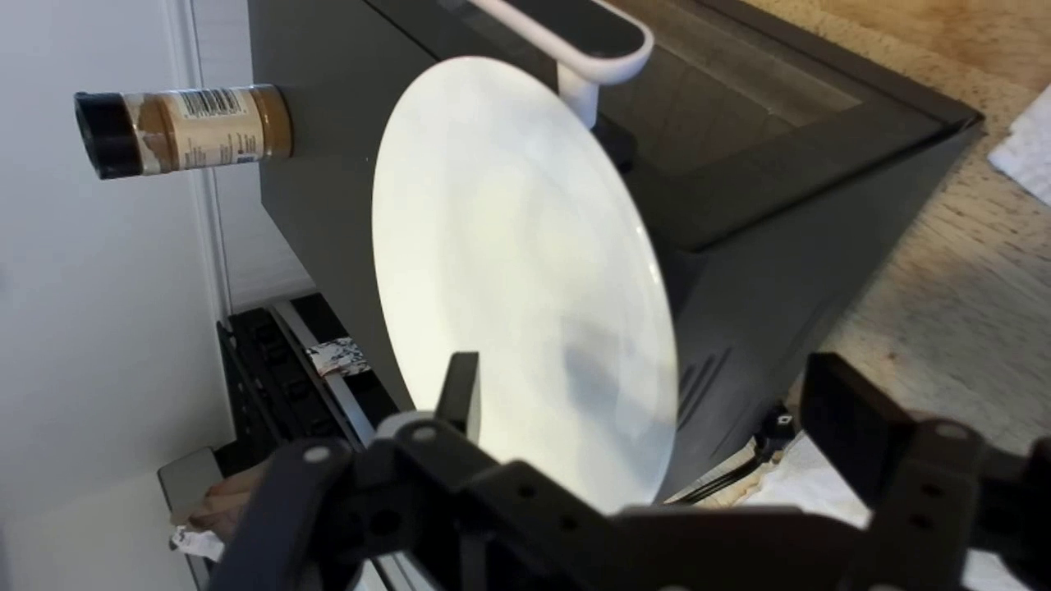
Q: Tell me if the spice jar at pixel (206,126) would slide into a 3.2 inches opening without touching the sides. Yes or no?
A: yes
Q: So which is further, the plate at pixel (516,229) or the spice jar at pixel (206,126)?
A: spice jar
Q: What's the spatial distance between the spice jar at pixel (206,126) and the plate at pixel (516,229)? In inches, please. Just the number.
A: 9.3
